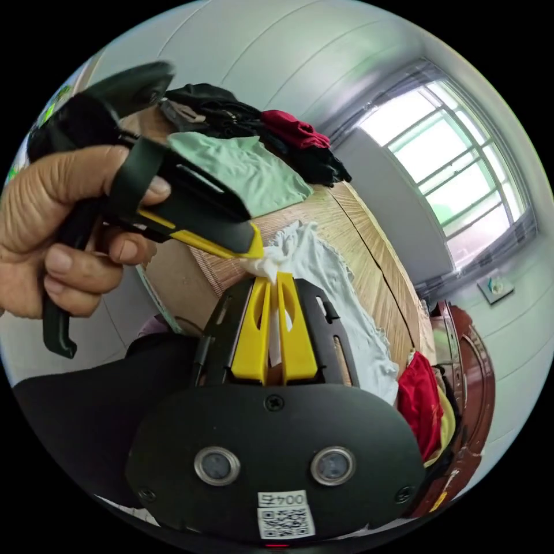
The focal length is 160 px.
Query: Distance of pixel 363,228 from the lens? Reply in plain English.
Result: 112.5 centimetres.
Query: Estimate how far from the lens pixel 318,152 is. Reply in plain English.
Result: Pixel 318,152 sits about 72.9 centimetres away.
Query: How far from the camera would you say pixel 374,382 is? Reply in plain English.
Result: Maybe 43.8 centimetres.
Query: Estimate the camera's range to pixel 397,182. Reply in plain English.
Result: Pixel 397,182 sits about 192.1 centimetres away.
